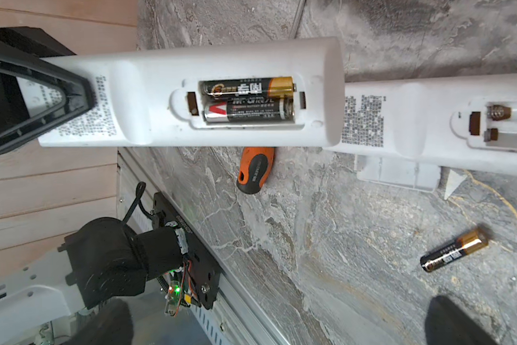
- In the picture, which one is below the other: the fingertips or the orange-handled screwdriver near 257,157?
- the fingertips
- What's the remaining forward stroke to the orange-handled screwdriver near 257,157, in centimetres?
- 20.2 cm
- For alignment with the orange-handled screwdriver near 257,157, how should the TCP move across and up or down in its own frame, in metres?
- left: 0.015 m and down: 0.071 m
